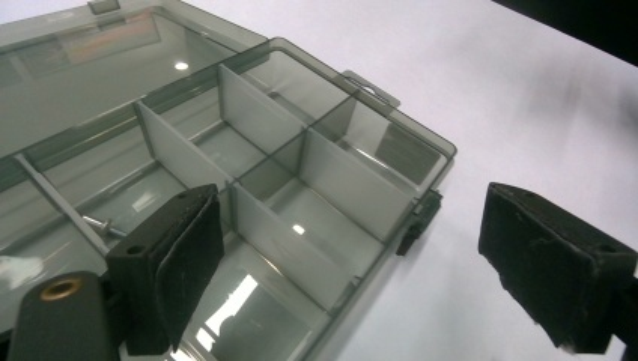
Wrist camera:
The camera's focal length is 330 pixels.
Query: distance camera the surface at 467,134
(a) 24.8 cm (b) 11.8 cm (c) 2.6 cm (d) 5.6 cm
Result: (a)
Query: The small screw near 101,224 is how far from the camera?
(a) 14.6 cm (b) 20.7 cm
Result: (a)
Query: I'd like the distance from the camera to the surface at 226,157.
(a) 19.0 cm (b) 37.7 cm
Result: (a)
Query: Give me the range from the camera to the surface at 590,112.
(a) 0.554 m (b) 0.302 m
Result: (b)
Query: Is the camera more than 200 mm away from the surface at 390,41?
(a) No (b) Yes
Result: (b)
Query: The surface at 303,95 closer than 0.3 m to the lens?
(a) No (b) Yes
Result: (b)
